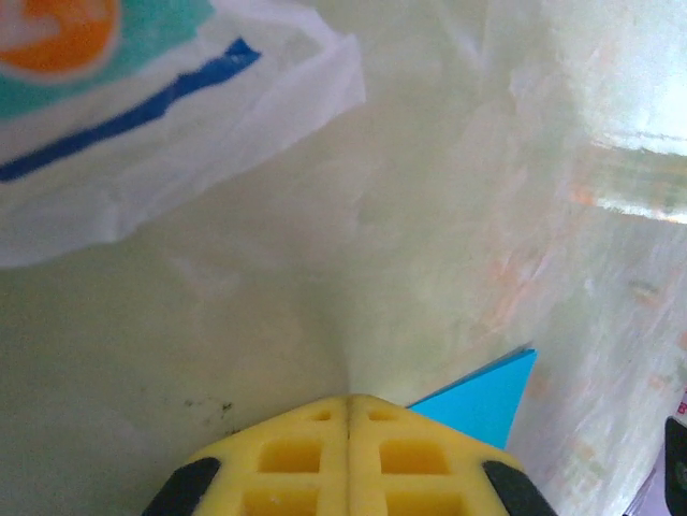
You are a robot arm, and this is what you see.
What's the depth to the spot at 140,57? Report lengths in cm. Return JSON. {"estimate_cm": 4.8}
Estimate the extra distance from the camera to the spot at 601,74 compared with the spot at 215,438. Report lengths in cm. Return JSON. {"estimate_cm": 4.8}
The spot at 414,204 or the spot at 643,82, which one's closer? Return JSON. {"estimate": "spot at 414,204"}
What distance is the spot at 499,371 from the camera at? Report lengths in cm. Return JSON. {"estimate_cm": 13.9}
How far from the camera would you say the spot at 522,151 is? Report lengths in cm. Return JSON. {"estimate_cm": 10.8}
